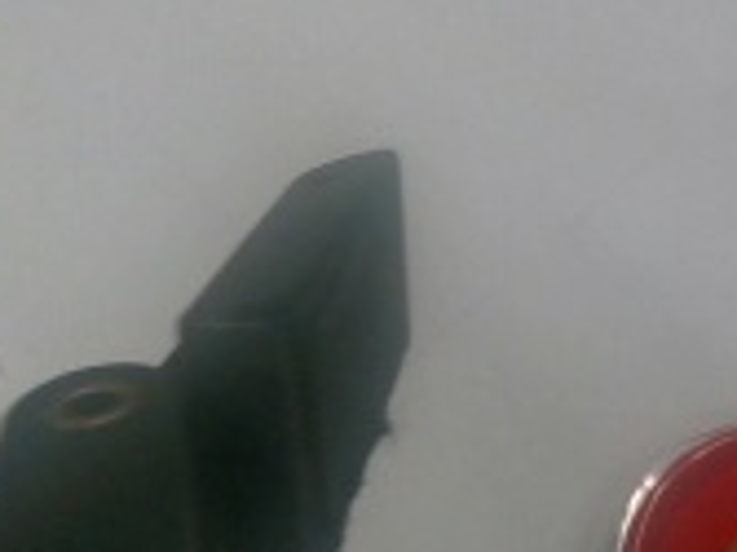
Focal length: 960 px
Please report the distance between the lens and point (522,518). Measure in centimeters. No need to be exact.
21
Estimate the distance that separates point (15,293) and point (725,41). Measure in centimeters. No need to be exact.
21
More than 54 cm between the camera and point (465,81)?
No.
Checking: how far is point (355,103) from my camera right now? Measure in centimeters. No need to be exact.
27
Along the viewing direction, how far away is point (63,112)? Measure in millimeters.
267
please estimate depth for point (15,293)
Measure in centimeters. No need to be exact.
24
